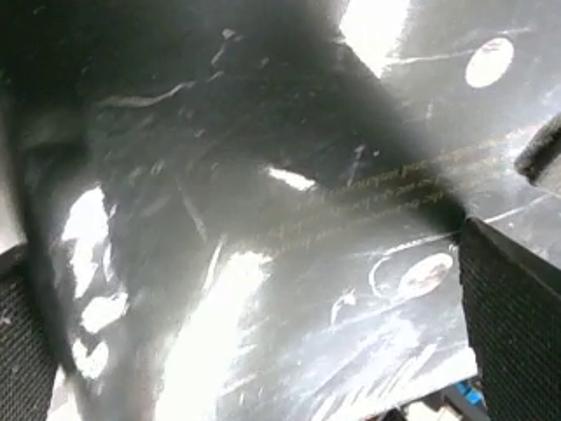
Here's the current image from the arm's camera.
Prompt: If you measured from the camera, would the spot at pixel <107, 402> or the spot at pixel <13, 56> be closer?
Response: The spot at pixel <13, 56>

Prompt: Calculate the distance from the spot at pixel <14, 336> to the spot at pixel <49, 7>.
Response: Roughly 55 mm

Prompt: Find the depth of the spot at pixel <14, 336>.
Response: Roughly 105 mm

